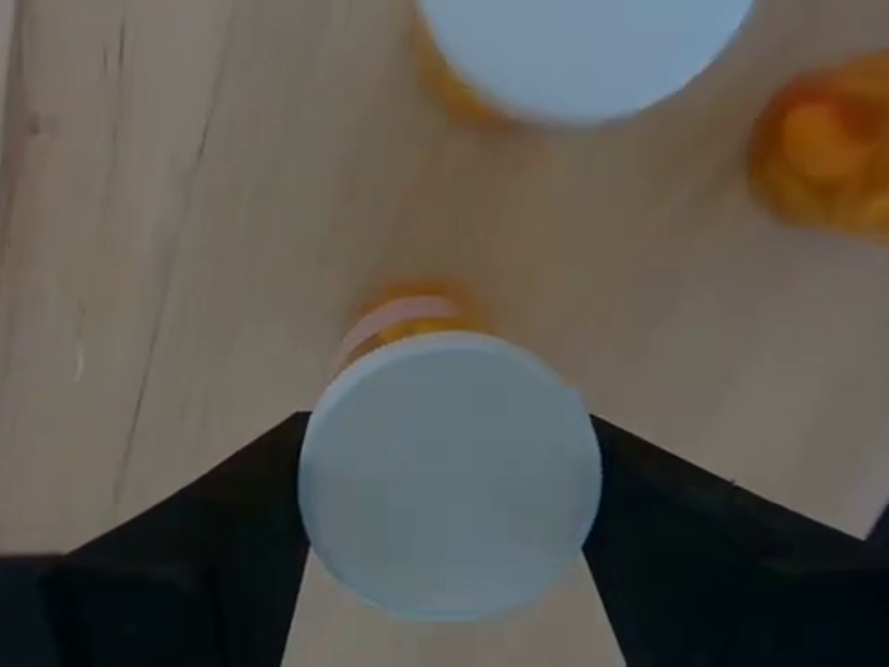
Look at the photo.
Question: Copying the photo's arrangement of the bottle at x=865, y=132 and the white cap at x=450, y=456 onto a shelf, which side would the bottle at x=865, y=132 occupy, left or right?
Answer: right

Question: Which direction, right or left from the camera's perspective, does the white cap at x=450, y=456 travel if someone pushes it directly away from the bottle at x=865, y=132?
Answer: left

